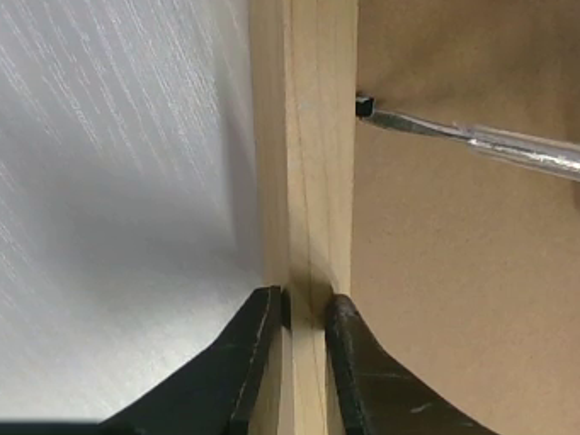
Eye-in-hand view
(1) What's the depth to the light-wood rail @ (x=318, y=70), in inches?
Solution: 4.7 in or so.
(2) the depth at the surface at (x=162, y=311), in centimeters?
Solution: Its depth is about 14.3 cm.
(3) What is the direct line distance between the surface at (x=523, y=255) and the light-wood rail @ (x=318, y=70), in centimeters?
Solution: Around 9.7 cm.
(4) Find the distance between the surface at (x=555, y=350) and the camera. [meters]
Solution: Maybe 0.213 m.
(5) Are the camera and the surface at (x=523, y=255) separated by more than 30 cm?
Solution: no
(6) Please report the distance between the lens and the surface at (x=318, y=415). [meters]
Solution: The surface at (x=318, y=415) sits about 0.147 m away.
